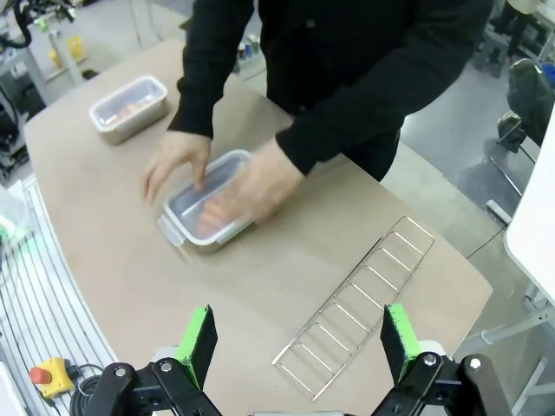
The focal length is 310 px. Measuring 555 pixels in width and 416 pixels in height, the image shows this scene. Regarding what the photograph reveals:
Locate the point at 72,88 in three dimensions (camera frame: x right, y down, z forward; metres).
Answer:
(-1.855, -1.143, 2.243)

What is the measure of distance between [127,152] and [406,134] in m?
1.843

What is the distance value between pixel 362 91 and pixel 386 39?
0.430ft

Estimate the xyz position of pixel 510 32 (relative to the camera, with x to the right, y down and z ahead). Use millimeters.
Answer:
(2643, -2079, 2398)

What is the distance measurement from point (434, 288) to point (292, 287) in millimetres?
261

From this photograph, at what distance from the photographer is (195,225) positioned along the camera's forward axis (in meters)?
0.553

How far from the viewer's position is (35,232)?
0.707m

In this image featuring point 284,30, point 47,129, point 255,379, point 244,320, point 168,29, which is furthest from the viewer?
point 168,29

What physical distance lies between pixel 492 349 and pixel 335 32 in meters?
1.584

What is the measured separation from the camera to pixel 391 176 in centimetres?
178.3

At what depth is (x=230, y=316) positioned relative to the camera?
48.8 centimetres

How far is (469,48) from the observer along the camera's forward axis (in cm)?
36.5

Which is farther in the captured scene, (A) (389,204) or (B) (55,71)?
(B) (55,71)

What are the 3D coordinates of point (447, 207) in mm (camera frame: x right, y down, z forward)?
(1008, -46, 1673)

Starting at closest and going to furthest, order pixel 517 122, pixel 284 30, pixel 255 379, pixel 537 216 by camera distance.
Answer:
1. pixel 255 379
2. pixel 284 30
3. pixel 537 216
4. pixel 517 122

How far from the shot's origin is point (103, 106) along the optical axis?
2.223ft

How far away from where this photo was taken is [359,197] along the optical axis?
1.994 feet

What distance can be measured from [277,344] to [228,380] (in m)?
0.097

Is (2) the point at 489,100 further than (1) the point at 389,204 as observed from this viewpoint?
Yes

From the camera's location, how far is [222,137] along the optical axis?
2.248ft

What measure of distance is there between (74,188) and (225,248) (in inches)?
15.60

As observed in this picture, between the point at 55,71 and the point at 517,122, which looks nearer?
the point at 517,122

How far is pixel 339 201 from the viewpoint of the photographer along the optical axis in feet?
1.976
